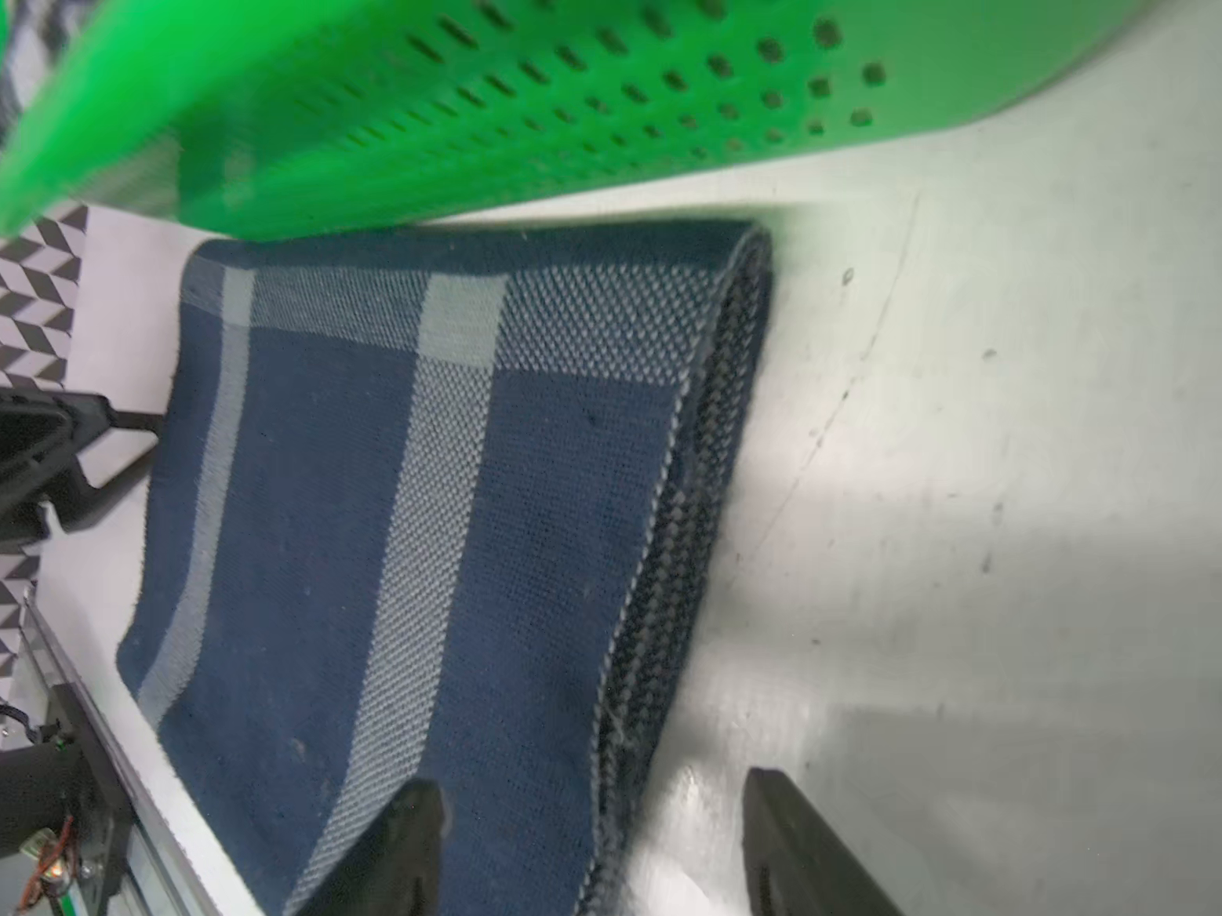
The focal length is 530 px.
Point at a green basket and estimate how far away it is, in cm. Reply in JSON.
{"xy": [308, 148], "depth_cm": 12.0}
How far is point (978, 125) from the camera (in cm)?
9.5
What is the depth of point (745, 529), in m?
0.113
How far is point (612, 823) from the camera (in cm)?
11.8
